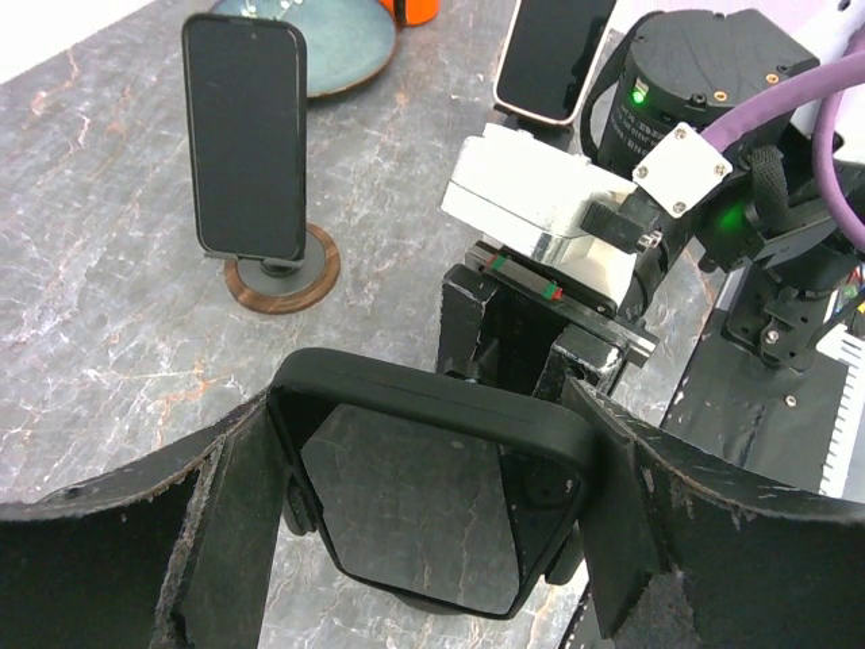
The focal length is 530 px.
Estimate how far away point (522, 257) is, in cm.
20.2
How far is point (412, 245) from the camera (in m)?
0.461
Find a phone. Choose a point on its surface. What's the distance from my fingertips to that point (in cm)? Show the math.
Where the fingertips would meet: at (434, 393), depth ≈ 14.9 cm
Phone: at (245, 64), depth ≈ 32.2 cm
Ahead = object depth − fingertip depth = 32.2 − 14.9 = 17.3 cm
Right of the fingertips ≈ -11.8 cm
Down from the fingertips ≈ -17.9 cm
Straight-line distance = √(ahead² + right² + down²) = √(17.3² + (-11.8)² + (-17.9)²) = 27.5 cm
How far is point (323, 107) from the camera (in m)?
0.542
